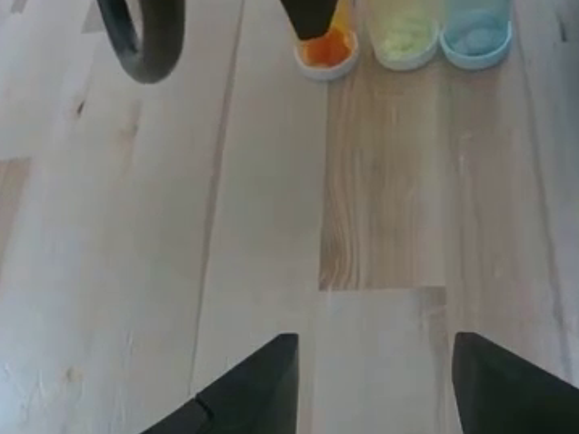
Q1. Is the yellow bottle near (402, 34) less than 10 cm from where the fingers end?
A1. no

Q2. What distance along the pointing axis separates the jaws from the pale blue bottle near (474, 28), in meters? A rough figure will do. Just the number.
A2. 0.12

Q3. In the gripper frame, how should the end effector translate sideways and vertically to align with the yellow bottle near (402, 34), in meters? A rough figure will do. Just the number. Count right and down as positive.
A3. 0.02, -0.07

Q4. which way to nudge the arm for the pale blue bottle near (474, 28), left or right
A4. right

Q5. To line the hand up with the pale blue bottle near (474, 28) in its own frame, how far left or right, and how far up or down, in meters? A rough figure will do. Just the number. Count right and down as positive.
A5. 0.04, -0.07

